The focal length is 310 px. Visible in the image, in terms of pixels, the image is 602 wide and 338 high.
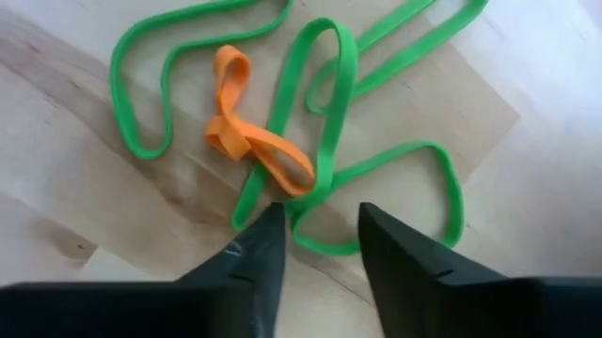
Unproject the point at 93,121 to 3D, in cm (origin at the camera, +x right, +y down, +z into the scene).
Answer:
(-6.6, -1.5, 9.7)

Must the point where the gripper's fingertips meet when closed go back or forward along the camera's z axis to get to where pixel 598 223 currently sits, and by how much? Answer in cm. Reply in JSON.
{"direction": "forward", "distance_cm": 2.1}

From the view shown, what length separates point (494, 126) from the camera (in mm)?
116

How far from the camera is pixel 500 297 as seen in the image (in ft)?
0.143

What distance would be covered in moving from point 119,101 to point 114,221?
4.0cm

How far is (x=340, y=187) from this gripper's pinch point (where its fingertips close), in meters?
0.013

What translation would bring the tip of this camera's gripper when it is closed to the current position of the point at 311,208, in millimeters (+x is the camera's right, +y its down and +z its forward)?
(-6, -4, 1)

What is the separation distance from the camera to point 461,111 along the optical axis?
4.43 inches

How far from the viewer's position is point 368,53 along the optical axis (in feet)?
0.340

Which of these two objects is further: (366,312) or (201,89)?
(366,312)

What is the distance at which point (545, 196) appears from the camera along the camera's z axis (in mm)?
124

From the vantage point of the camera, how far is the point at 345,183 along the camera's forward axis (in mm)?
111

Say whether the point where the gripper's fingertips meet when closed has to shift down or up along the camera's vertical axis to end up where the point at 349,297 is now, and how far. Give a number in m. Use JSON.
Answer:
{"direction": "down", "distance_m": 0.033}

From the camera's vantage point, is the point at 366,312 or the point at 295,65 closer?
the point at 295,65

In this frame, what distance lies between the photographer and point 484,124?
11.5 cm

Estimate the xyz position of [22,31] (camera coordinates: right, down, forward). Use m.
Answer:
(-0.082, -0.041, 0.090)

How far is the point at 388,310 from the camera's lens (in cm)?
8.1

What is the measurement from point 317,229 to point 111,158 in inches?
2.94

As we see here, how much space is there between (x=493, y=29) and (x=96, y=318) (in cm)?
13.7

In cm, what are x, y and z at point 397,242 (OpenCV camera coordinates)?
(2.4, 1.8, 7.5)

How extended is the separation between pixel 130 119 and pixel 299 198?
6.1cm

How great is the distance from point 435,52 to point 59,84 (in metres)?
0.124

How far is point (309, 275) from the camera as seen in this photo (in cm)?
11.7

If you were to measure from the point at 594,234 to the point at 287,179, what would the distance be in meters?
0.138

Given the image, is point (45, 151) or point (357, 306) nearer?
point (45, 151)
